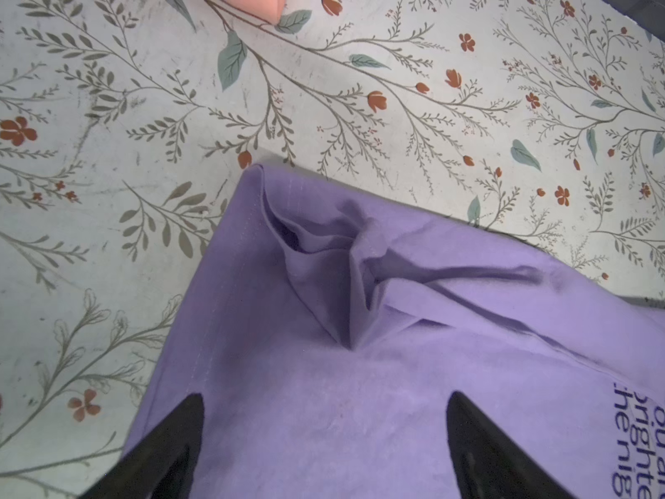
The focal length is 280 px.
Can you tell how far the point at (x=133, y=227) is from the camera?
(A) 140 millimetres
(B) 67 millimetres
(A)
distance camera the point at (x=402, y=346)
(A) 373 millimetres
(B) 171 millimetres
(B)
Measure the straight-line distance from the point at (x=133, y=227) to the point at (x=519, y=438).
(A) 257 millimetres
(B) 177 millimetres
(A)
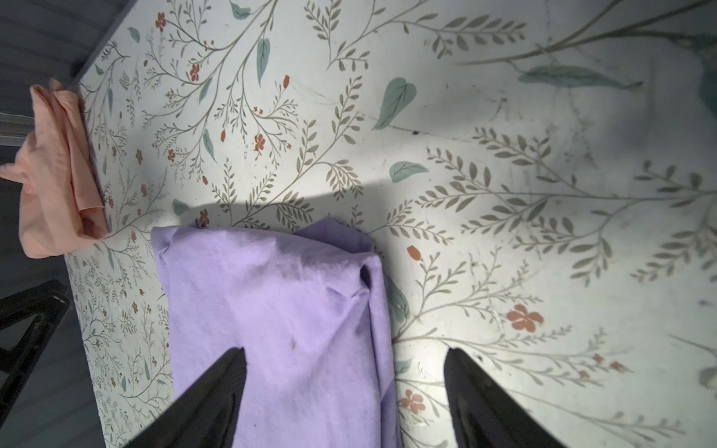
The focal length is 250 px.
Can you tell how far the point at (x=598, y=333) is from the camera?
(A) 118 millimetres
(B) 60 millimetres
(A)
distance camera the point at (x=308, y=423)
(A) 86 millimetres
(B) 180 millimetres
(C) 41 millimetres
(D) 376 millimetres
(B)
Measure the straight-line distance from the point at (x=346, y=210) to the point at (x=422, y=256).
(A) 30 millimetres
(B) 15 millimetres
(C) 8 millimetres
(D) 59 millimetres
(D)
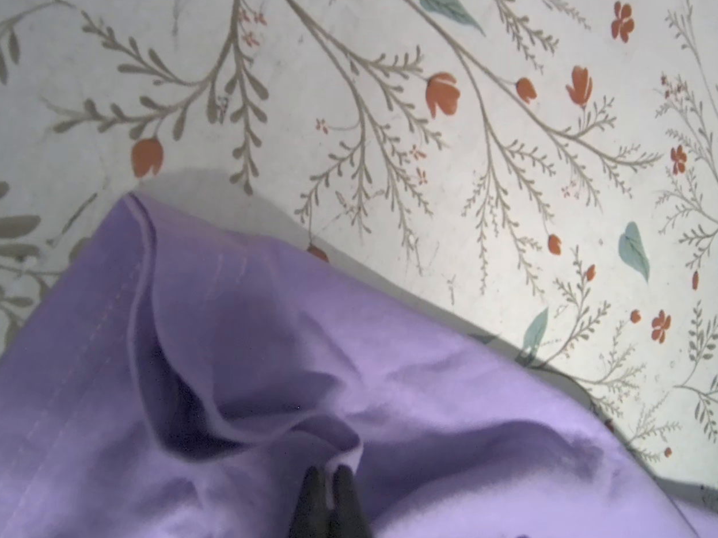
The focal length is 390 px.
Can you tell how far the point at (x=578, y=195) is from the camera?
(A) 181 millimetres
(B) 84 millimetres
(A)
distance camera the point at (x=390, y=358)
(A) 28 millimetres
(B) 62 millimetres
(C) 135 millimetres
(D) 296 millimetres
(C)
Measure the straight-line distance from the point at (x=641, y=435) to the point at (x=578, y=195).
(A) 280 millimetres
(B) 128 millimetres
(B)
